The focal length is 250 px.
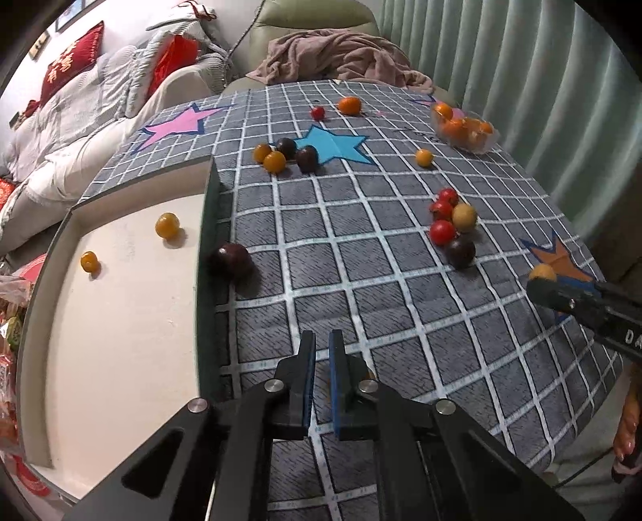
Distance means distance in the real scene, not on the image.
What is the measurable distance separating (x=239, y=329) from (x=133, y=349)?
0.269 ft

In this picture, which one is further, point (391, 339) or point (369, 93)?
point (369, 93)

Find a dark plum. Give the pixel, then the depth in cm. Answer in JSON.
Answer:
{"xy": [231, 259], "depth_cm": 15.3}

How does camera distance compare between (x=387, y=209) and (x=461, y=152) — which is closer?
(x=387, y=209)

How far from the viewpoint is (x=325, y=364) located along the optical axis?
136mm

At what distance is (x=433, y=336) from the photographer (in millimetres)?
146

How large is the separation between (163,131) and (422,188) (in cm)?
46.5

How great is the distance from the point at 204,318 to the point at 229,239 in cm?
8.1

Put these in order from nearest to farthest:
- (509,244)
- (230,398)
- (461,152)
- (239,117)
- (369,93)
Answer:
(230,398) < (509,244) < (461,152) < (239,117) < (369,93)

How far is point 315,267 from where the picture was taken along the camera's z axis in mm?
173

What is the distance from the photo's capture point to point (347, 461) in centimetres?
10.4

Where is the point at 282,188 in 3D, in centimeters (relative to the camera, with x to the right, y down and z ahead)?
(-3.9, -8.1, 22.3)

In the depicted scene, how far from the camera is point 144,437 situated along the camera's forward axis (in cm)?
9.6

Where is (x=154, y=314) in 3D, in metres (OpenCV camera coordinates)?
(-0.119, 0.029, 0.144)

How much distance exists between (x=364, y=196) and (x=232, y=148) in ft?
0.620

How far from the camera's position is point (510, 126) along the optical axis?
0.555 metres

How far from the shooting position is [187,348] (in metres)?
0.133

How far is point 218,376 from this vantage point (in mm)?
125
